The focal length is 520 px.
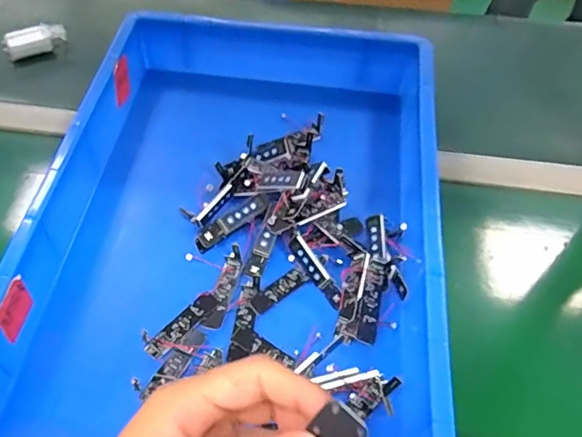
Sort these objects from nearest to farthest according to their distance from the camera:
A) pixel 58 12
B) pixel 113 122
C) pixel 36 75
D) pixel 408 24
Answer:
pixel 113 122
pixel 36 75
pixel 58 12
pixel 408 24

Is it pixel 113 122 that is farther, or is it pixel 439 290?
pixel 113 122

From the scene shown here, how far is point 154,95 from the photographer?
0.67 metres

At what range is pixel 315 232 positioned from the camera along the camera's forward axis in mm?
531

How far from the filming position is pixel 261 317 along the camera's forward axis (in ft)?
1.55

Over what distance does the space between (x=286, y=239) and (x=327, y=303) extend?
2.99 inches

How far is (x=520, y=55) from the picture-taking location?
977 mm

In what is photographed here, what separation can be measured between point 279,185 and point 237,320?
0.456 ft

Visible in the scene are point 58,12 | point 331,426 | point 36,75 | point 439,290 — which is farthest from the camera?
point 58,12

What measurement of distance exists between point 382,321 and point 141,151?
1.117 feet

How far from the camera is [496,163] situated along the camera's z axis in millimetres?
664

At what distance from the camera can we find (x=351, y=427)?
19.4 cm

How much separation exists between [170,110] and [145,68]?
0.08 metres

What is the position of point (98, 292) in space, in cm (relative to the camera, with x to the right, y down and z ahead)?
(-19.0, 7.3, 49.4)

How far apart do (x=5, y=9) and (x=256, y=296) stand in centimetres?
68.2

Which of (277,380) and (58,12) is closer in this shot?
(277,380)

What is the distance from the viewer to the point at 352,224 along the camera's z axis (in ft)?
1.82

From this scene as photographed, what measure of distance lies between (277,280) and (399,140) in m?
0.25

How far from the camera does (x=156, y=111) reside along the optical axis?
65.1 centimetres

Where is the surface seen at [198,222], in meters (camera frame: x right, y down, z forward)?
(-0.096, 0.005, 0.531)

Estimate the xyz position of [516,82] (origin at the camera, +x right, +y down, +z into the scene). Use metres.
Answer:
(0.384, -0.229, 0.989)

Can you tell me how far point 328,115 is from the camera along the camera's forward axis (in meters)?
0.66

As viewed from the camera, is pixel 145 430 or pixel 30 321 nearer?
pixel 145 430
